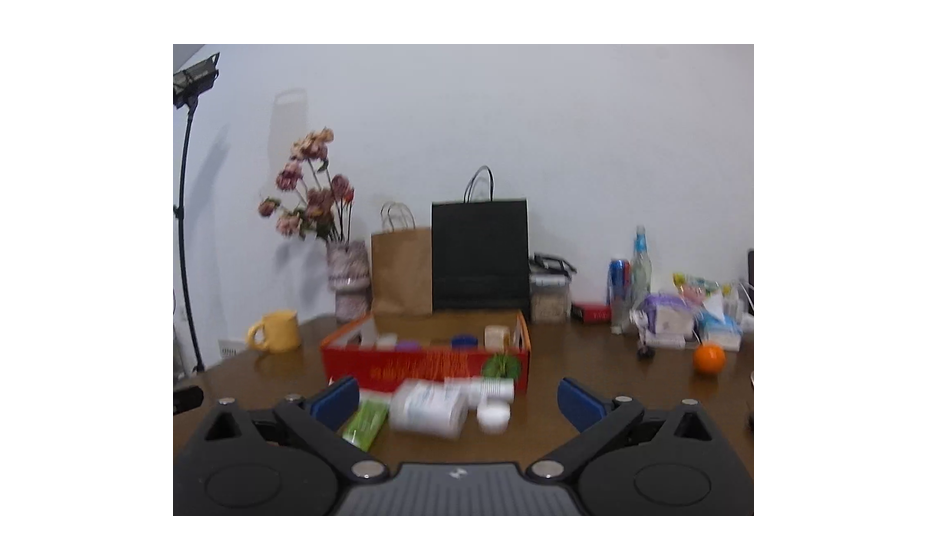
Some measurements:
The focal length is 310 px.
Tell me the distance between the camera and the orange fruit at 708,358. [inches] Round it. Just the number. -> 15
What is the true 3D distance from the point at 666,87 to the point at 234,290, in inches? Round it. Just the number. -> 74
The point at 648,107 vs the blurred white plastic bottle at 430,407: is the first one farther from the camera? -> yes
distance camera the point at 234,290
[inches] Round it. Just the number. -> 43
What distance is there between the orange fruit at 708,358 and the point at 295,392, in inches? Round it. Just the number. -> 28
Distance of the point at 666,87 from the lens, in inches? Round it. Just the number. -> 28
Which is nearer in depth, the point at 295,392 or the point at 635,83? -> point at 295,392
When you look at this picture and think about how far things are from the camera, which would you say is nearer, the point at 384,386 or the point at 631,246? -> point at 384,386
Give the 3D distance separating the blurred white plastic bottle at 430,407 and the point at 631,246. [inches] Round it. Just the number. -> 30
